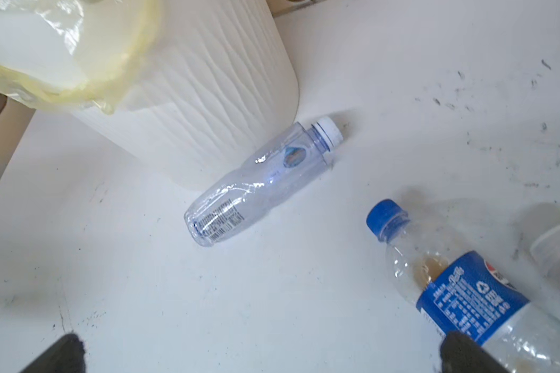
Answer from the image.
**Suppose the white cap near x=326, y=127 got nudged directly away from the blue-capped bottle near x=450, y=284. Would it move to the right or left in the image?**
Left

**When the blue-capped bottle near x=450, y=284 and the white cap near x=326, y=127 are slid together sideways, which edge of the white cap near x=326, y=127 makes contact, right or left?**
Right

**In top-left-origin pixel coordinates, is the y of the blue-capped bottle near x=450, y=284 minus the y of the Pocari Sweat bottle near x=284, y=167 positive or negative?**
Positive

